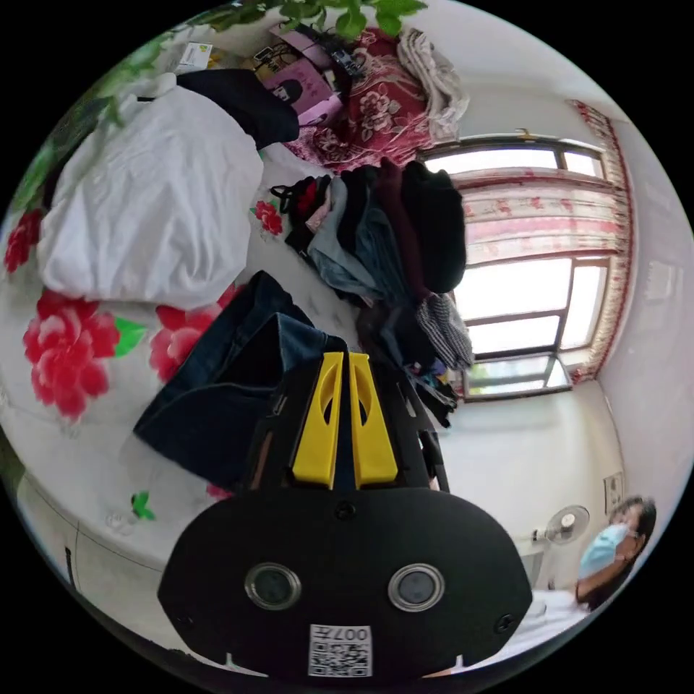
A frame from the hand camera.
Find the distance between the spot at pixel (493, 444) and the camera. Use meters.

1.982 m or so.

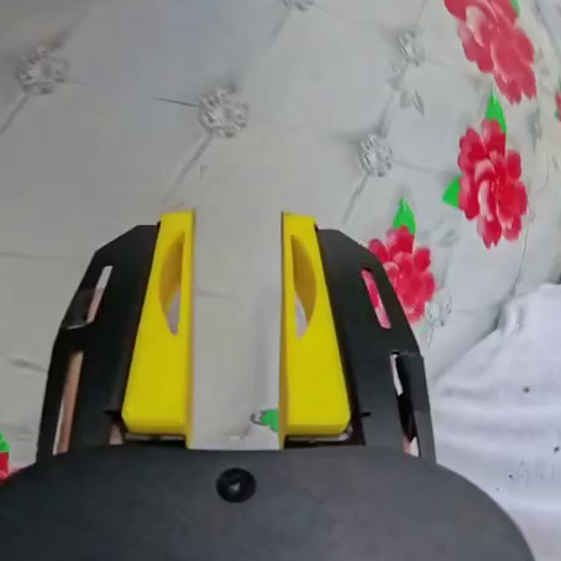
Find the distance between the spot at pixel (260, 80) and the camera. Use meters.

0.233 m or so.

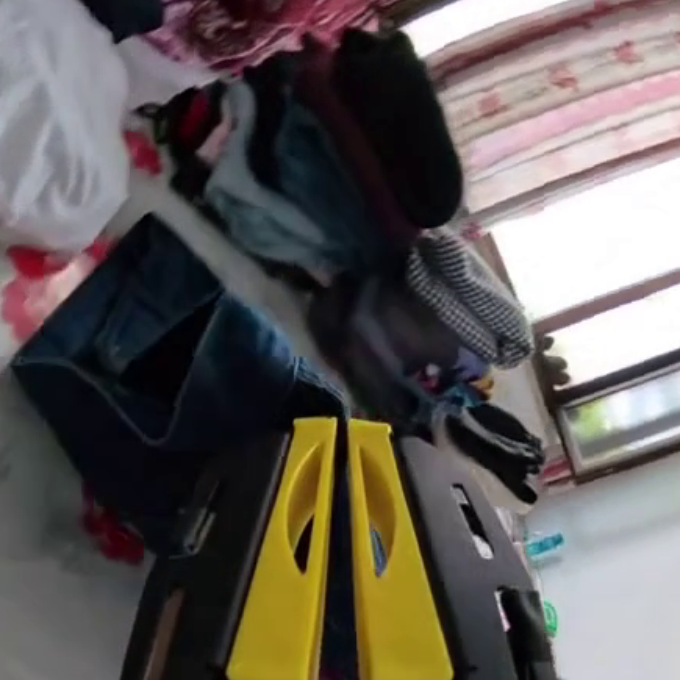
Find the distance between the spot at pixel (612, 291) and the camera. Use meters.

2.353 m or so.

